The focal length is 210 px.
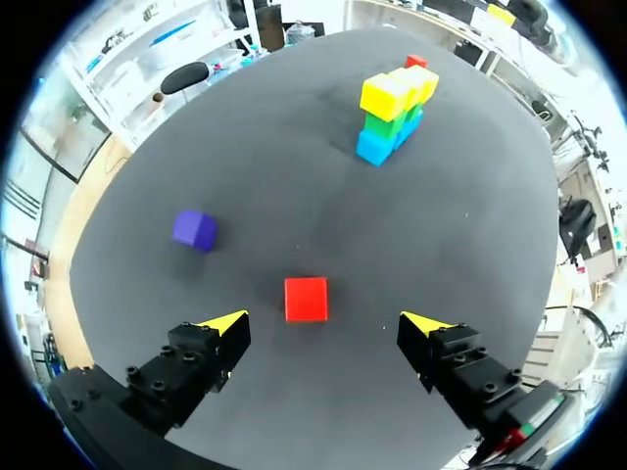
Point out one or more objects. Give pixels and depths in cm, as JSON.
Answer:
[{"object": "purple cube", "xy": [194, 230], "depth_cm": 15.3}]

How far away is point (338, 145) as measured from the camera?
0.213 metres

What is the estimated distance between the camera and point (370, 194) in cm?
19.5

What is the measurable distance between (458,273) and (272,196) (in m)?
0.202

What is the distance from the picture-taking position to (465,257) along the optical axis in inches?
7.01

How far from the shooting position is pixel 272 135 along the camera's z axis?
0.712 ft

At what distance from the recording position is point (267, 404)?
0.137m

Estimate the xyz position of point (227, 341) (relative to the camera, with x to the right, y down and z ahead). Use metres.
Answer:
(-0.044, 0.048, 0.080)

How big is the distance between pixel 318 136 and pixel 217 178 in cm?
12.5

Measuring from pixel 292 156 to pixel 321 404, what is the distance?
248 millimetres

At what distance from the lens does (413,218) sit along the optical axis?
0.189 meters

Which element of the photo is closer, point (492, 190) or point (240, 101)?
point (492, 190)

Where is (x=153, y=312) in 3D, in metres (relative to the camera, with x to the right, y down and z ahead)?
(-0.184, 0.080, 0.156)

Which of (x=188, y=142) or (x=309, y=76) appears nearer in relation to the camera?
(x=188, y=142)

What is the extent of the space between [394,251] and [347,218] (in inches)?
2.06

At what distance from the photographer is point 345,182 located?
199 millimetres

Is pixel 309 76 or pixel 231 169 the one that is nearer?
pixel 231 169

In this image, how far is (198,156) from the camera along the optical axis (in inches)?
8.28
